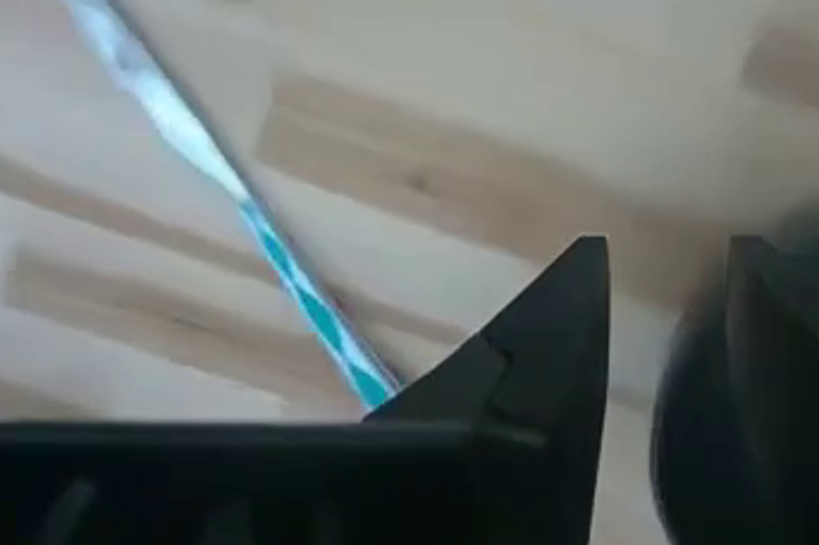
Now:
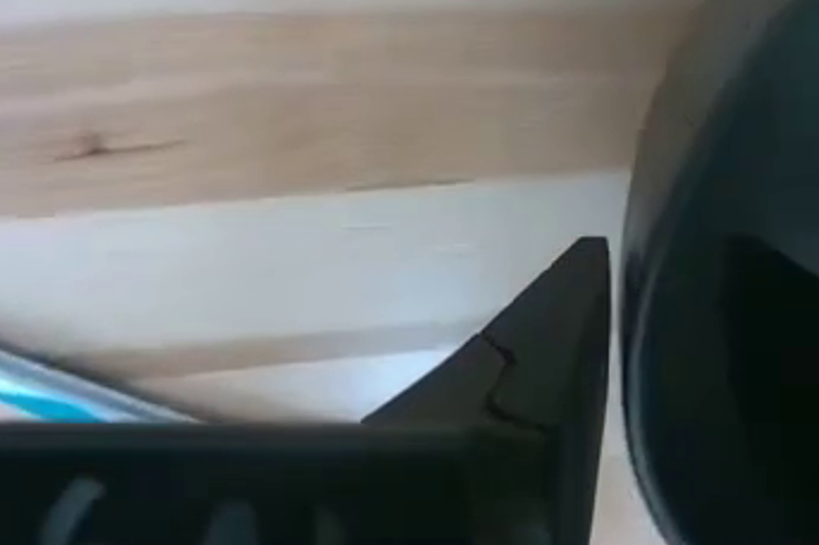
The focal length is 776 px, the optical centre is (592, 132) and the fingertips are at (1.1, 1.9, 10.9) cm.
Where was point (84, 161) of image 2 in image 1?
[410, 188]
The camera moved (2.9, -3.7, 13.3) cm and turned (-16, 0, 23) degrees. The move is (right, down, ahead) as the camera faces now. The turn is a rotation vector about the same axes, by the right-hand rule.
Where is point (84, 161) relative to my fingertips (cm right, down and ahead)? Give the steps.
Same point in image 1: (410, 188)
Lens distortion: small
Without the rotation = (410, 188) rotated by (16, 0, -23) degrees = (402, 43)
Shift in x = 402 - 84 = 318 px
Pixels from centre = 402 - 592 = -190 px
Depth = (focal length · move right - pixels from centre · move ahead) / shift = (776 · 2.9 - (-190) · 13.3) / 318 = (2250.4 - (-2527)) / 318 = 4777.4 / 318 = 15.0 cm
Right of the camera = (x - centre x) · depth / focal length = (84 - 592) · 15.0 / 776 = -9.8 cm
Down from the camera = (y - centre y) · depth / focal length = (161 - 132) · 15.0 / 776 = 0.6 cm
Offset = (right, down, depth) - fingertips = (-9.8, 0.6, 15.0) - (1.1, 1.9, 10.9) = (-10.9, -1.3, 4.1) cm
Between the fingers? no
